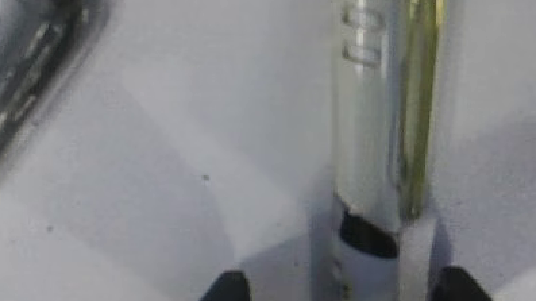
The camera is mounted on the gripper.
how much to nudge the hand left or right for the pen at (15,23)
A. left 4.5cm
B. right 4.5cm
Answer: A
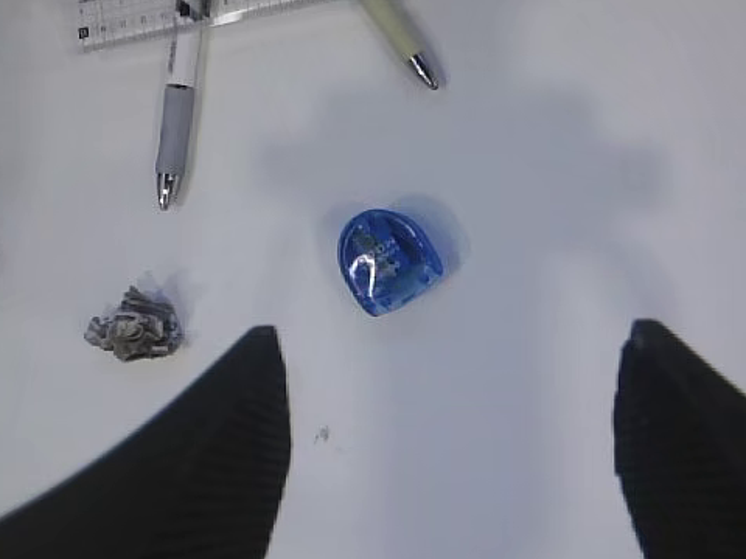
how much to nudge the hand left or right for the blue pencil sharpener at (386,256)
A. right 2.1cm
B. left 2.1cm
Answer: B
